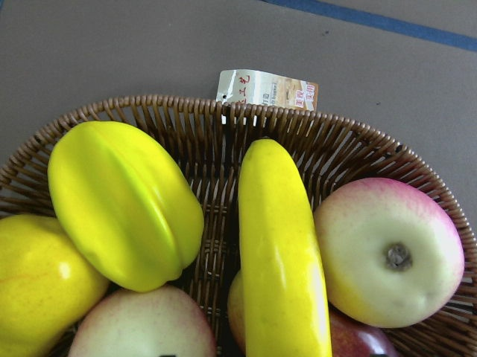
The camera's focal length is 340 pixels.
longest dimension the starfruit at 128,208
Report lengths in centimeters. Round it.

10

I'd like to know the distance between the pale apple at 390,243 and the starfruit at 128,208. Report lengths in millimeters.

131

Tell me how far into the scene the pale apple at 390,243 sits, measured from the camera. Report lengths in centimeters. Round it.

17

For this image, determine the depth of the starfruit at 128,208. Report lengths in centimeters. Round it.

18

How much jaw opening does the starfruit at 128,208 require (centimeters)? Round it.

7

